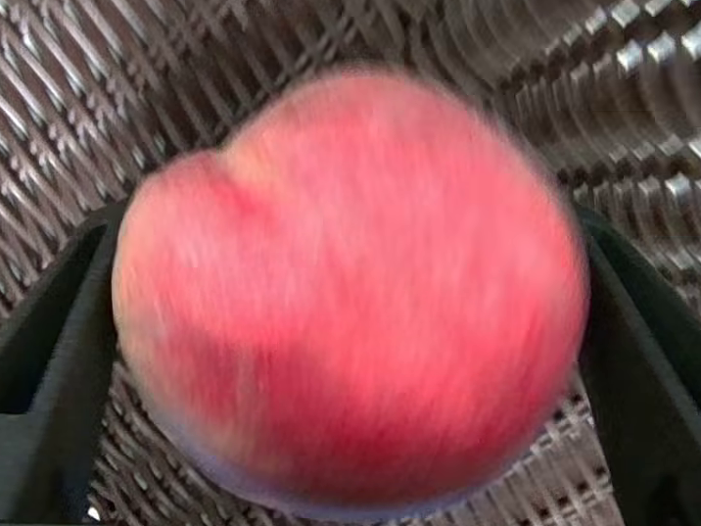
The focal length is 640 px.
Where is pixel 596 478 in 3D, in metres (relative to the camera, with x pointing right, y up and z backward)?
(0.069, -0.061, -0.189)

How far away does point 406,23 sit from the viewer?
0.490ft

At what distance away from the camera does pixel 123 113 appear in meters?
0.145

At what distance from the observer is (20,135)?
0.468 ft

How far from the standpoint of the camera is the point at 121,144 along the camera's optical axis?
14.7cm

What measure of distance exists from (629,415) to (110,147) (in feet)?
0.395

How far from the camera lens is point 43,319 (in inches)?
3.83

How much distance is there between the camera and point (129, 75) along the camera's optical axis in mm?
144

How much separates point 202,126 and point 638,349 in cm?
10.3

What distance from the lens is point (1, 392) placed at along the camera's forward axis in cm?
8.6

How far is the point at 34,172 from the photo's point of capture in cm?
14.5

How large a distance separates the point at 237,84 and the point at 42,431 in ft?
0.318

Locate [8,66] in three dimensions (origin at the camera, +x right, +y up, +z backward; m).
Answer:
(-0.079, 0.045, -0.138)

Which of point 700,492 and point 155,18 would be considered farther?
point 155,18

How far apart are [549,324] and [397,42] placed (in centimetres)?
8.6

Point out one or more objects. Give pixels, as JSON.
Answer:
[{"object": "peach", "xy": [347, 292]}]

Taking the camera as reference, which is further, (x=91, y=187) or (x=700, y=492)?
(x=91, y=187)
